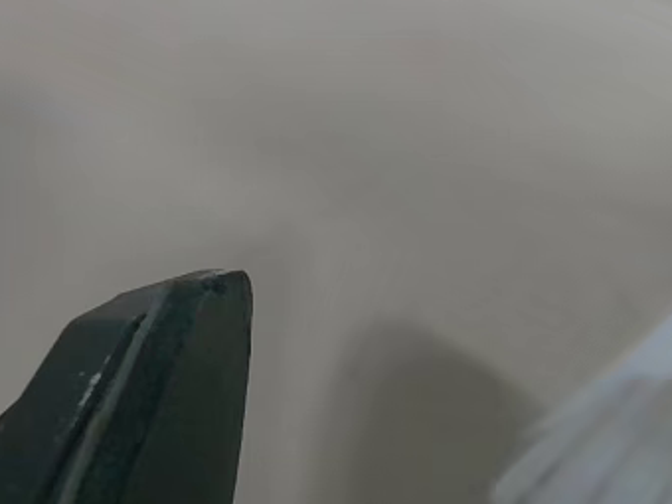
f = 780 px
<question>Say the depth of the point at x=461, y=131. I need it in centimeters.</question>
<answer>About 13.1 centimeters.</answer>
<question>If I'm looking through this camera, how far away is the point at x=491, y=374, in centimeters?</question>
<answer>Approximately 10.4 centimeters.</answer>
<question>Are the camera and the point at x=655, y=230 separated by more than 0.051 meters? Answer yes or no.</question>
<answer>Yes</answer>
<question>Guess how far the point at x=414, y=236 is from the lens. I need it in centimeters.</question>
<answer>I'd estimate 11.9 centimeters.</answer>
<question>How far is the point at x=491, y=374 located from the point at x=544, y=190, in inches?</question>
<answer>About 1.3 inches, straight-line.</answer>
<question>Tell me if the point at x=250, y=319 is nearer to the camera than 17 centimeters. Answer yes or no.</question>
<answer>Yes</answer>
